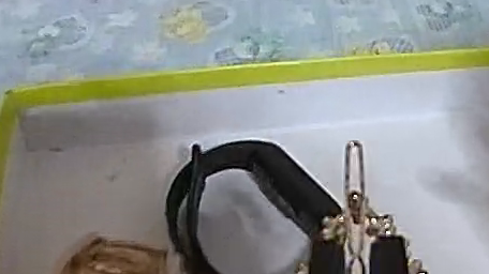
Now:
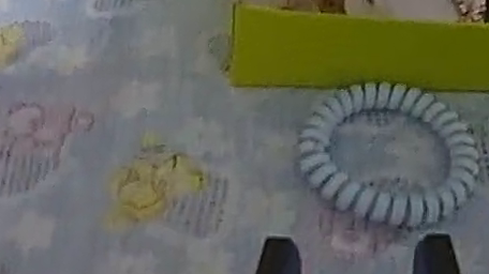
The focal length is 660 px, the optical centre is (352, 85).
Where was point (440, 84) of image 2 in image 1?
out of view
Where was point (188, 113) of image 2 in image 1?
out of view
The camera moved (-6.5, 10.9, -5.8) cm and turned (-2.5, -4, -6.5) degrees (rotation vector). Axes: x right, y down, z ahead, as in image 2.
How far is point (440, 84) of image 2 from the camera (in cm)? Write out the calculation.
Same point in image 1: out of view, so can't triangulate
Depth by eye ≈ 22.2 cm
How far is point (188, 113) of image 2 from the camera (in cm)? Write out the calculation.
Same point in image 1: out of view, so can't triangulate
Depth by eye ≈ 20.3 cm
